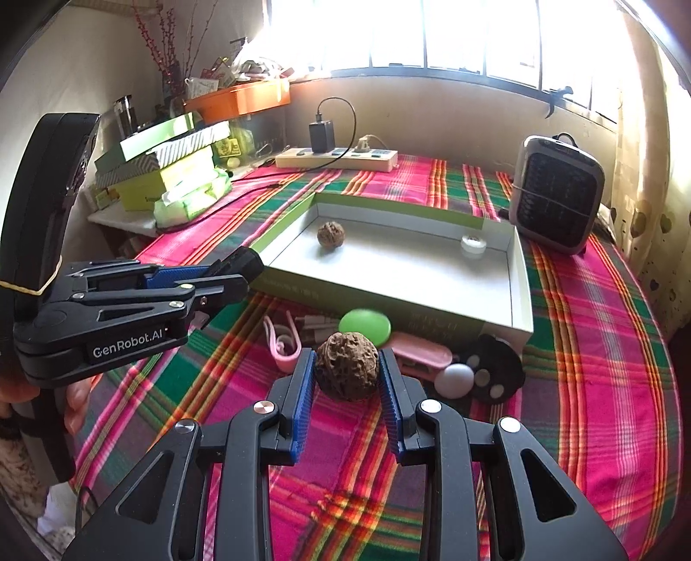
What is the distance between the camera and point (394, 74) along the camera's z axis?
475 mm

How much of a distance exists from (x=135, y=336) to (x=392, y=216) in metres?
0.28

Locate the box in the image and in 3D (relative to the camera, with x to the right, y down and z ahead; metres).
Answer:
(397, 205), at (0.061, -0.094, 0.282)

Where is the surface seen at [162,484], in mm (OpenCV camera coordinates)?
(-49, 53, 44)

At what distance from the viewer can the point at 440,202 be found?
1.160ft

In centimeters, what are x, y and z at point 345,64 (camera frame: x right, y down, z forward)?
(0.6, -58.3, 50.6)

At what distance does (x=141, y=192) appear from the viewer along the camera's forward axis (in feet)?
1.45

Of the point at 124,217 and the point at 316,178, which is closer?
the point at 316,178

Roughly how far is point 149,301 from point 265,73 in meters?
0.62

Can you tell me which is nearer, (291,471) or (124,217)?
(291,471)

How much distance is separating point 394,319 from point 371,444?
8.7 cm

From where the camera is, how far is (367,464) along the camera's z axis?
0.431 feet

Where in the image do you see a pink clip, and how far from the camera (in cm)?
[283, 341], 18.5 cm

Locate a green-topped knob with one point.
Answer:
(365,326)

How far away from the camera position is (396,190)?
1.232ft

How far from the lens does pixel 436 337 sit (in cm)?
18.1

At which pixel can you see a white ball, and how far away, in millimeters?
(454, 380), 145 millimeters

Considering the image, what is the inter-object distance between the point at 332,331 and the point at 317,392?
0.159ft

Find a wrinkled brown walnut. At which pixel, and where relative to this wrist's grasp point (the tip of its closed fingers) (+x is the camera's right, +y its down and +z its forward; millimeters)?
(348,367), offset (1, -6, -26)

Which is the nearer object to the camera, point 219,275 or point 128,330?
point 128,330

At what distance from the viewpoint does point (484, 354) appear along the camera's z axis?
15.1cm

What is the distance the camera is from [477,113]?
454 mm
